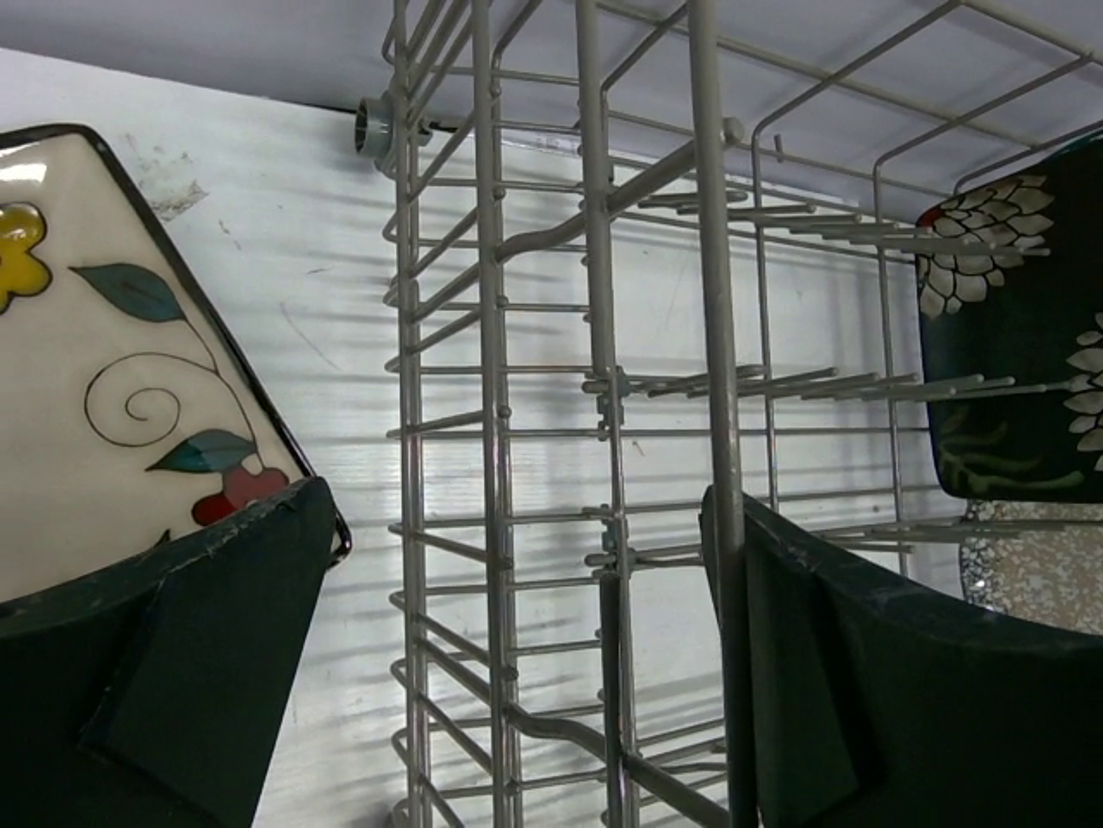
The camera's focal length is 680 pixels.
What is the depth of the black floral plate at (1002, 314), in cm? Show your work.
Real size ≈ 19.3 cm
Edge pixels: (1009, 176), (1009, 499)
Apparent size = 499 - 176 = 323 px
Depth = focal length · real size / apparent size = 680 · 19.3 / 323 = 40.6 cm
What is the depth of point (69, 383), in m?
0.263
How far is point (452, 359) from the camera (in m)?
0.339
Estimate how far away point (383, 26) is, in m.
0.289
